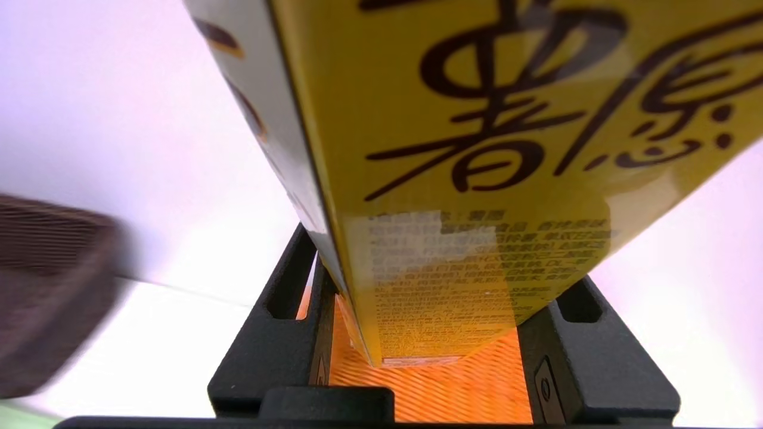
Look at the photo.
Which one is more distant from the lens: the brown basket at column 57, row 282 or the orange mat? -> The brown basket.
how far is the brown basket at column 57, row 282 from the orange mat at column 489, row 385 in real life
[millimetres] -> 517mm.
